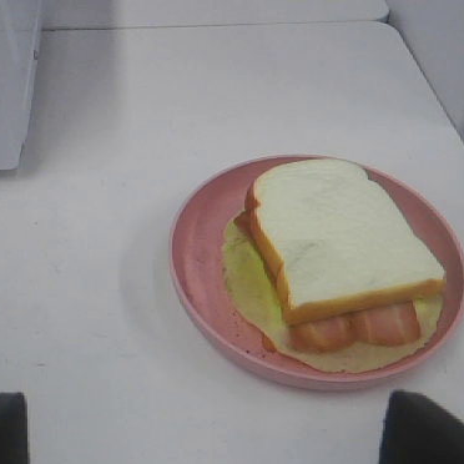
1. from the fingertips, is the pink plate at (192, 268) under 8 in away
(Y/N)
N
